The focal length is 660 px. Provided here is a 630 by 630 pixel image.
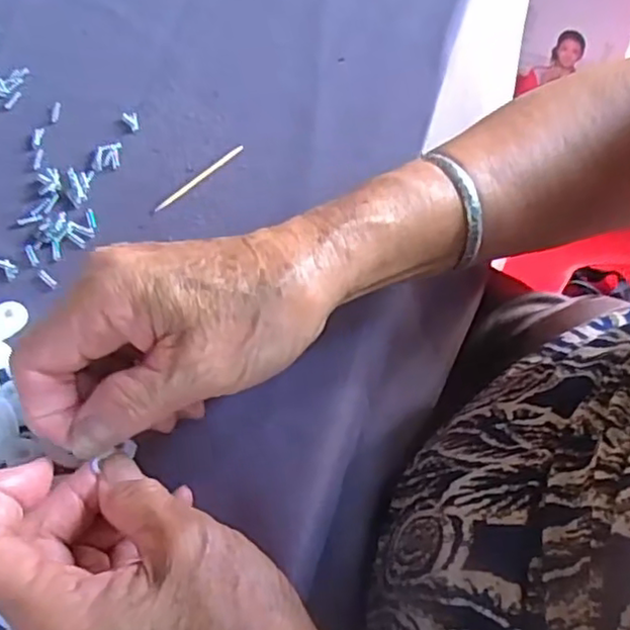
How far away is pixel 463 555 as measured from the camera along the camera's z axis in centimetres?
25.5

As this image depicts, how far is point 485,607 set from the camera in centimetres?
23.4

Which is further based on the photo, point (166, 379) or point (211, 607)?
point (166, 379)

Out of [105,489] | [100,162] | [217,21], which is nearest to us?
[105,489]

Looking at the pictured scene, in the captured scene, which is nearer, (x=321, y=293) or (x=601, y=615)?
(x=601, y=615)

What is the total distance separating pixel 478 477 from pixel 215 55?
0.29 metres

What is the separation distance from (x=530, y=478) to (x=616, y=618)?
2.87 inches

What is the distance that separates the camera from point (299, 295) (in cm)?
24.8

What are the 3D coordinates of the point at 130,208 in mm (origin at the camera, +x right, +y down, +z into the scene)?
(-92, -51, 365)

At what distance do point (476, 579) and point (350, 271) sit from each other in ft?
0.43

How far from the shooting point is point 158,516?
22.3 cm

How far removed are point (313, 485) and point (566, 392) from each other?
12.0 cm

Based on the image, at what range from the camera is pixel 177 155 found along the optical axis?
382 mm

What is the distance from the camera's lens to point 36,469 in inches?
9.53

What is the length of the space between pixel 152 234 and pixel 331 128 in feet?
0.38

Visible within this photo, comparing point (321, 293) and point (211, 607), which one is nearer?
point (211, 607)

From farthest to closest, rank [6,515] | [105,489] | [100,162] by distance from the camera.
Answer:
1. [100,162]
2. [105,489]
3. [6,515]

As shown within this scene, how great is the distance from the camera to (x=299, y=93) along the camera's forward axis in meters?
0.40

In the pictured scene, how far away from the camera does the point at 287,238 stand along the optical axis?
10.10 inches

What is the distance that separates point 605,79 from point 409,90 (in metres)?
0.11

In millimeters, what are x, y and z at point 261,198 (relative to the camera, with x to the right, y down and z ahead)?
(-26, -58, 367)

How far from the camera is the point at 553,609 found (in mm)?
208

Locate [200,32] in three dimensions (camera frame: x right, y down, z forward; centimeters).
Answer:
(-6.4, -16.2, 43.2)
